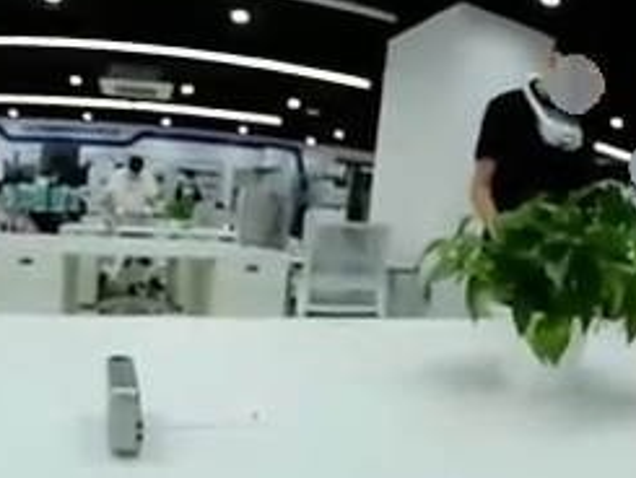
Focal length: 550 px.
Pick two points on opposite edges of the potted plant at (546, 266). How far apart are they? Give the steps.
Real size ~ 22.0 cm
Edge pixels: (526, 207), (575, 349)
Apparent size = sqrt((575 - 526)**2 + (349 - 207)**2) = 150 px
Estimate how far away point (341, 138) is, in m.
5.323
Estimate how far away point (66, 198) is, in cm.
474.9
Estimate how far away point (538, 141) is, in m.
1.658
